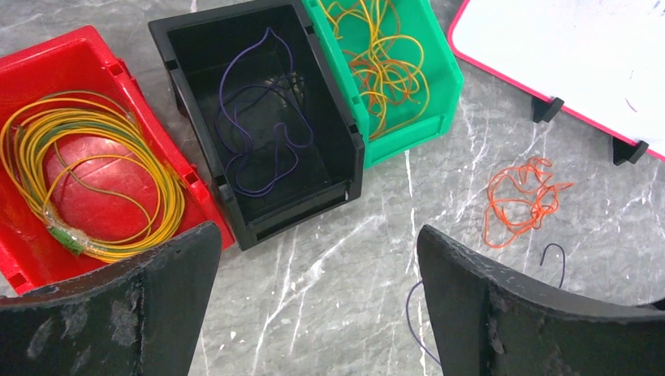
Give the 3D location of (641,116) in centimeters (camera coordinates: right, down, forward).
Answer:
(40.5, -9.3, 45.5)

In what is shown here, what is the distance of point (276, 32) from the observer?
1.033ft

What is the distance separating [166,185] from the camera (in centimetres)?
29.8

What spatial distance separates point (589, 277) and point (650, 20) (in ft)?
1.046

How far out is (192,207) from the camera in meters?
0.309

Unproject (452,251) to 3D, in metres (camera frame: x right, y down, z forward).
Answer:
(0.037, 0.020, 0.108)

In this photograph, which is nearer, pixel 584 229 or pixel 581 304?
pixel 581 304

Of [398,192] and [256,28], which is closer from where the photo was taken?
[256,28]

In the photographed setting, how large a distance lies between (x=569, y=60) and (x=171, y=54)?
44.2cm

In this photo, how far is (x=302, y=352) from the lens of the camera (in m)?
0.328

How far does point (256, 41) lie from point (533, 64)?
0.333m

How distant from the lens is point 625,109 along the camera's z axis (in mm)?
450

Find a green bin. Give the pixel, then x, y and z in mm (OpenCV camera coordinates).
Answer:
(440, 71), at (105, -113, 339)

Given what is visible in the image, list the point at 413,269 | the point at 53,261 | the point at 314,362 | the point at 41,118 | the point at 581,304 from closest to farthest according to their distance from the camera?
the point at 581,304, the point at 53,261, the point at 41,118, the point at 314,362, the point at 413,269

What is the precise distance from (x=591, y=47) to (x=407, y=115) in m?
0.244

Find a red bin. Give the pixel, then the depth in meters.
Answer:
(36, 63), 0.223 meters

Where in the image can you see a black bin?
(175,39)

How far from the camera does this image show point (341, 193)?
1.058 ft

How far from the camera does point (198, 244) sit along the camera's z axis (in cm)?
12.4

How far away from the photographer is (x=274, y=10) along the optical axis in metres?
0.282
